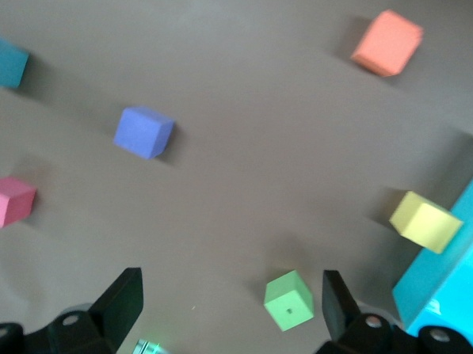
To point the jaws dead-on at the resting block at x=143, y=132, how much should they move horizontally and vertically in the tool frame in millimeters? A rough figure will do. 157 mm to the left, 74 mm up
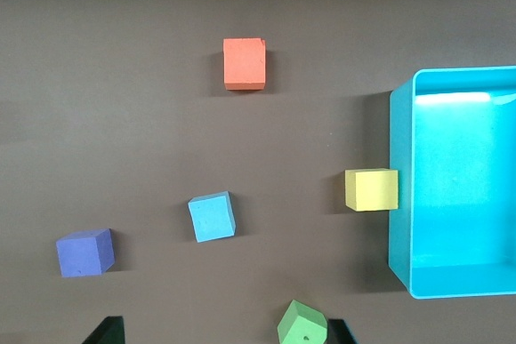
To point the jaws dead-on at the resting block at x=303, y=326, how much should they move horizontally and vertically in the tool frame in millimeters? A rough figure will do. 98 mm to the right, 183 mm down
